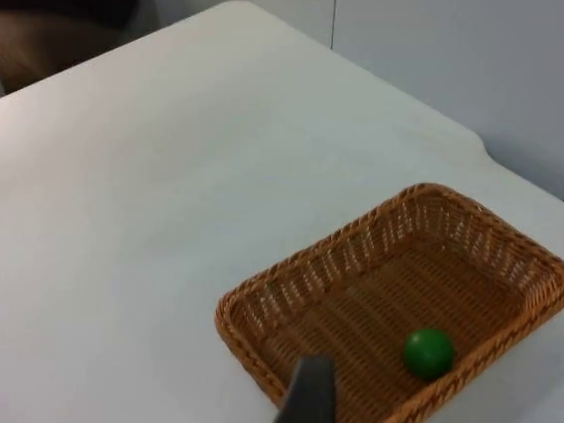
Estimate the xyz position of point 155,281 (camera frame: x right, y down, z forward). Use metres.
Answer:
(-0.133, 0.074, 0.633)

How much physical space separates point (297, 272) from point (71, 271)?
0.798 ft

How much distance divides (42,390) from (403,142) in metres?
0.523

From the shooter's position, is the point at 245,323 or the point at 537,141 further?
the point at 537,141

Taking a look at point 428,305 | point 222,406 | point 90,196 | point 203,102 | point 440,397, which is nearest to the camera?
point 440,397

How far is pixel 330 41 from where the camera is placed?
3.125 ft

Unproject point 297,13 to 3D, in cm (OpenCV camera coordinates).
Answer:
(2.6, -31.7, 98.5)

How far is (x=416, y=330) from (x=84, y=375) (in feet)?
1.034

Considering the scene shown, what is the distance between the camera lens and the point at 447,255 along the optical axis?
0.655 meters

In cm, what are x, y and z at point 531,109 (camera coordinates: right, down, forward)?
(30.4, -12.4, 74.0)

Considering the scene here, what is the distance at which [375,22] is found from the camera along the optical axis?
85.9 centimetres

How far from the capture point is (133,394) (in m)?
0.542

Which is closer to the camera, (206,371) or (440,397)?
(440,397)

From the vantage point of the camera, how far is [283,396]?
0.476 meters

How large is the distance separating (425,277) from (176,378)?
0.895 ft

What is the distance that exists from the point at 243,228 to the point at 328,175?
138mm

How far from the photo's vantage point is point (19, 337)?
583 mm

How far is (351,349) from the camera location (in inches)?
22.45

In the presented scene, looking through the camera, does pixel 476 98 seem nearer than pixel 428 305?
No

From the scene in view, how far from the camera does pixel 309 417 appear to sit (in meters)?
0.090

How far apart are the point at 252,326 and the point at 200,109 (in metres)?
0.385

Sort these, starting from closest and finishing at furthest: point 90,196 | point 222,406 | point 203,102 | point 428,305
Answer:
point 222,406 → point 428,305 → point 90,196 → point 203,102

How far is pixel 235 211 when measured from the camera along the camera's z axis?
0.708 meters
